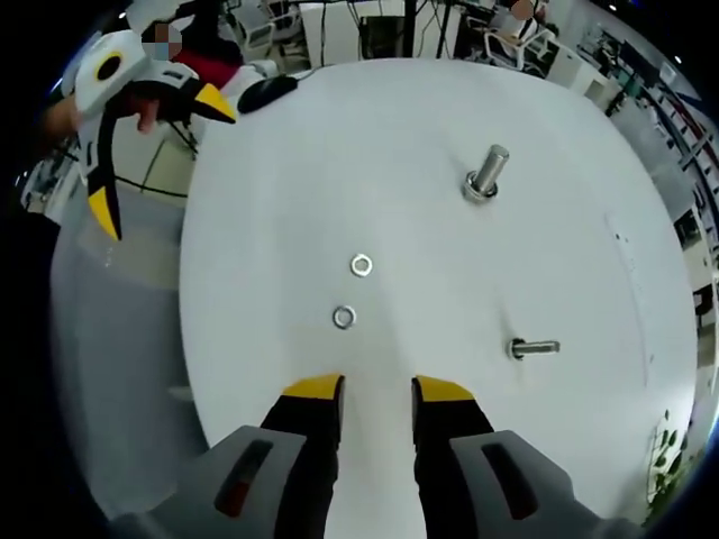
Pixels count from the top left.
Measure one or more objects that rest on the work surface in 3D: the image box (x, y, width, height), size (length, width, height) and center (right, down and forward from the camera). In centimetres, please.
- silver metal bolt: [507, 338, 54, 22], [1.8, 1.2, 5.9], [12.9, 5.9, 14.0] cm
- silver metal bolt: [463, 145, 47, 58], [3.1, 2.7, 6.7], [11.4, -8.4, 18.6] cm

